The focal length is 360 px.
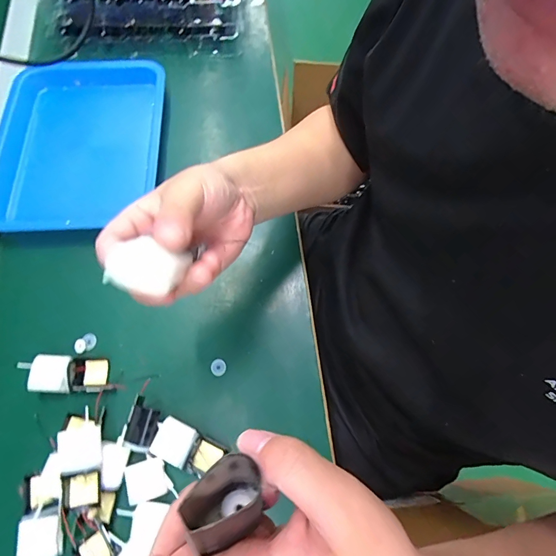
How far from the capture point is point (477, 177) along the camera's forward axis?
0.223m

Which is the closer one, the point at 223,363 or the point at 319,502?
the point at 319,502

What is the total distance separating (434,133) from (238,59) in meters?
0.478

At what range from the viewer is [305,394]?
0.409 meters

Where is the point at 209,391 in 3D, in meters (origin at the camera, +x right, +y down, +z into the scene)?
(-0.078, 0.129, 0.411)

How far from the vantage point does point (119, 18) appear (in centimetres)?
56.8

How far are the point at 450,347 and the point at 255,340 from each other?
224 millimetres

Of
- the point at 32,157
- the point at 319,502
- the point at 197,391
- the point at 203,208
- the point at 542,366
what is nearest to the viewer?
the point at 319,502

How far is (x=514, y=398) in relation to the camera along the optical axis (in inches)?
9.42

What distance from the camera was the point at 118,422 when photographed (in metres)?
0.390

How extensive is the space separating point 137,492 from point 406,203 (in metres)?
0.373

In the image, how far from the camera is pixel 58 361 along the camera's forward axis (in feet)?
1.332

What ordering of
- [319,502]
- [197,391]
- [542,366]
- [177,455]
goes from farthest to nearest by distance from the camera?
[197,391] → [177,455] → [542,366] → [319,502]

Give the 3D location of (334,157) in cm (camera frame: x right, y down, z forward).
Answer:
(6.3, -13.4, 40.2)

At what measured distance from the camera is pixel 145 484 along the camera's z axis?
1.196ft

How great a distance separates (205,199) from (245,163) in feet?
0.260

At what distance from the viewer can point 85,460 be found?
0.349 metres

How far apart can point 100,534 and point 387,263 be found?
393 millimetres

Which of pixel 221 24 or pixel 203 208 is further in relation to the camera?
pixel 221 24

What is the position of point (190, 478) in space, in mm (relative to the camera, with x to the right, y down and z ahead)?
(-90, 207, 374)

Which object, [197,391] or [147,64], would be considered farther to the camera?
[147,64]

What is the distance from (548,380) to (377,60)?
9.69 inches

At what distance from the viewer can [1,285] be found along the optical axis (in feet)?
1.511
